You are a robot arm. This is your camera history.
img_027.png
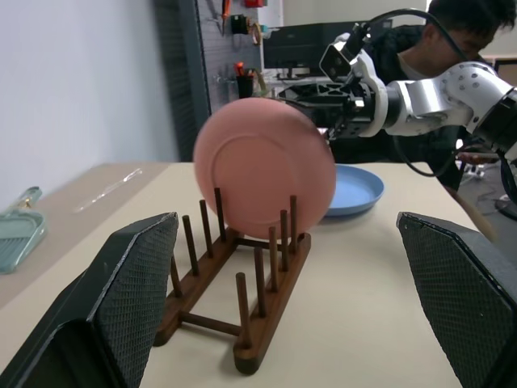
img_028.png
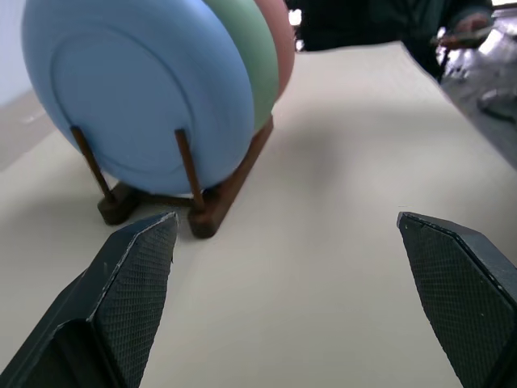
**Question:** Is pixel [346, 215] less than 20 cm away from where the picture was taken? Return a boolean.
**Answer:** false

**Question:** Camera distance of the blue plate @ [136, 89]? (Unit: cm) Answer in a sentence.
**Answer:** In camera coordinates, the blue plate @ [136, 89] has a depth of 21.6 cm.

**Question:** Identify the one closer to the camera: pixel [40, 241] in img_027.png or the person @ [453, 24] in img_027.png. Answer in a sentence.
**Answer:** Between pixel [40, 241] in img_027.png and the person @ [453, 24] in img_027.png, the one that comes first in depth is pixel [40, 241] in img_027.png.

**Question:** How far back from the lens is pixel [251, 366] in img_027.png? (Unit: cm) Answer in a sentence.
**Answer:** The distance between the camera and pixel [251, 366] in img_027.png comes out to 26.3 cm.

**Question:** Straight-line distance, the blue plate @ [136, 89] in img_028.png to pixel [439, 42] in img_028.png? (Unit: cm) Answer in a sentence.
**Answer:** As the crow flies, the blue plate @ [136, 89] in img_028.png to pixel [439, 42] in img_028.png is 109.3 cm.

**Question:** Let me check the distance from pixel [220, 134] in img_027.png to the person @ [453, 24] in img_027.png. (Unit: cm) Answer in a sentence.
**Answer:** A string stretched from pixel [220, 134] in img_027.png to the person @ [453, 24] in img_027.png would measure 78.1 cm.

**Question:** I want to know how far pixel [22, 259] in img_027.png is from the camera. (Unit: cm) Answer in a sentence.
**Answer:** Pixel [22, 259] in img_027.png has a depth from the camera of 44.3 cm.

